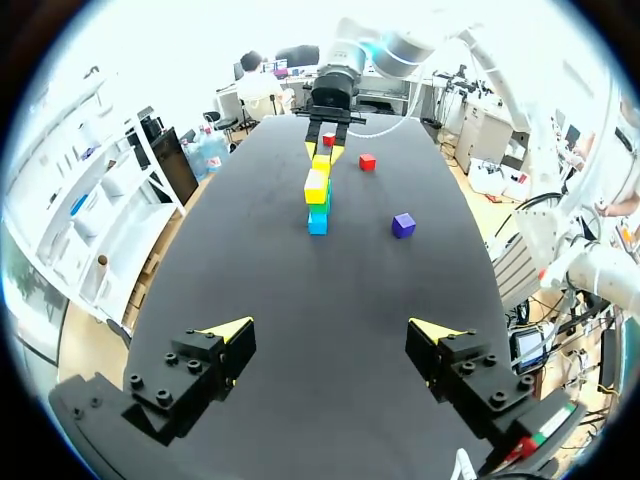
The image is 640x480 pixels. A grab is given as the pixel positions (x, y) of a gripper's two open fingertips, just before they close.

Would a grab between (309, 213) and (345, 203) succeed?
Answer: No

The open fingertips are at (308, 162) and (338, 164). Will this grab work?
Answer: No

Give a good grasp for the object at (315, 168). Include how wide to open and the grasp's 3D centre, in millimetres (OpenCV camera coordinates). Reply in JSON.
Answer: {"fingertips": [[301, 183], [336, 183]], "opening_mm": 63, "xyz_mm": [-19, -109, 364]}

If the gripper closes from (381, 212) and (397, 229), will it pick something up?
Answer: No

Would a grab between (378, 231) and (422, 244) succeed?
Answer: No

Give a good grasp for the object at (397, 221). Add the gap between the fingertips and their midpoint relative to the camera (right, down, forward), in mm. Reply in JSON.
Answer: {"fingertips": [[381, 223], [423, 234]], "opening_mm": 84, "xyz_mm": [134, -29, 372]}

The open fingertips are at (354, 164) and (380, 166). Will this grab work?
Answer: Yes

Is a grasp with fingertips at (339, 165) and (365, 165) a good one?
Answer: No

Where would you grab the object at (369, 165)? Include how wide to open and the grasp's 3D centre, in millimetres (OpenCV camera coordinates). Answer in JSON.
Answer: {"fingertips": [[355, 164], [378, 166]], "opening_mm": 59, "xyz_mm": [94, -201, 501]}

